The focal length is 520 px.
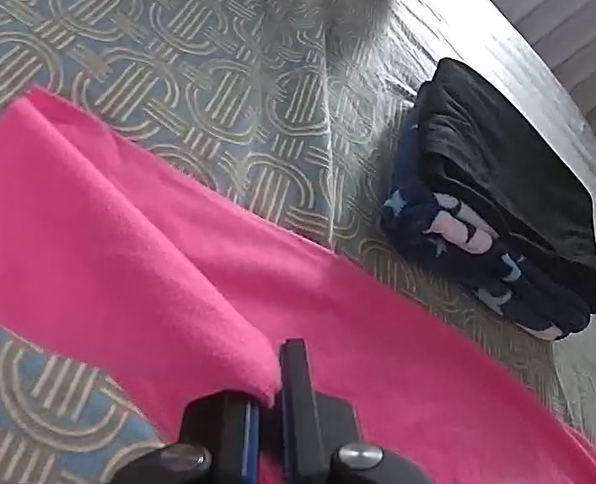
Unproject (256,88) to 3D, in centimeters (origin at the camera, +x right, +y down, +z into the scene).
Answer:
(-3.2, -12.1, 39.5)

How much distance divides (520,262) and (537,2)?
1916 millimetres

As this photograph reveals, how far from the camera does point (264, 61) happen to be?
41.7 cm

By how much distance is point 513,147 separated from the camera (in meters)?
0.52

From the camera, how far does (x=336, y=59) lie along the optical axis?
513mm

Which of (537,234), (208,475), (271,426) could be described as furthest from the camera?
(537,234)

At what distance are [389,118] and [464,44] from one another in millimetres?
453

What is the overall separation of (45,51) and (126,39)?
0.07 meters

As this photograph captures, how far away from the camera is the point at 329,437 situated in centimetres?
8.9

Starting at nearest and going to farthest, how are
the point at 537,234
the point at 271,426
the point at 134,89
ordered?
the point at 271,426
the point at 134,89
the point at 537,234

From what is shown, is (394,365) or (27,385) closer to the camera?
(27,385)

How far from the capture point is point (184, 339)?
0.356ft

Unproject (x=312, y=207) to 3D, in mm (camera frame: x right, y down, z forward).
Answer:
(10, -24, 371)

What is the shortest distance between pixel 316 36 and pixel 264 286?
280 mm

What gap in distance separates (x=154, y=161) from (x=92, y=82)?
67 millimetres

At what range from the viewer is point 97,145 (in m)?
0.27

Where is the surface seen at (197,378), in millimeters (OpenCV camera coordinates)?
(-21, 29, 106)

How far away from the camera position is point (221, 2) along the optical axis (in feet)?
1.38

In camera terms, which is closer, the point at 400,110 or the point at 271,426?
the point at 271,426

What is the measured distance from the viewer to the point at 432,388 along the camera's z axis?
0.36 metres

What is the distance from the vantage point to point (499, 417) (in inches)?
15.82

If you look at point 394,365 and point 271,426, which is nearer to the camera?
point 271,426

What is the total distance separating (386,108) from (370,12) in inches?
7.26
